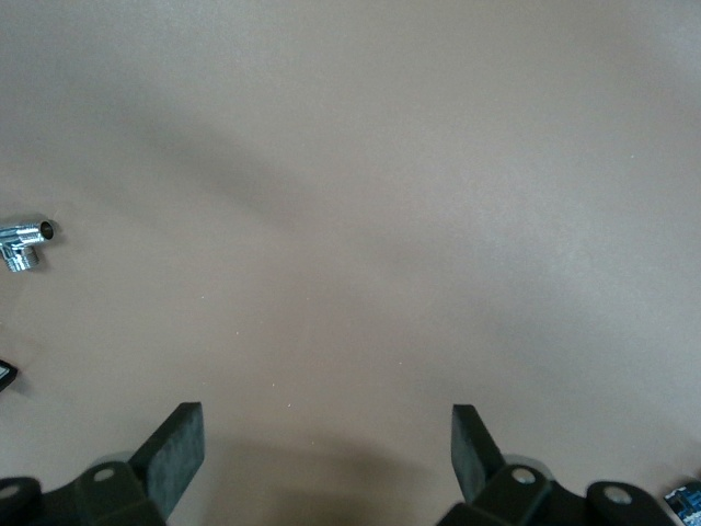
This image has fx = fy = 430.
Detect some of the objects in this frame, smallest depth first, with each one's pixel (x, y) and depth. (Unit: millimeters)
- chrome metal pipe fitting: [18, 242], 321 mm
- black plastic part: [9, 373], 367 mm

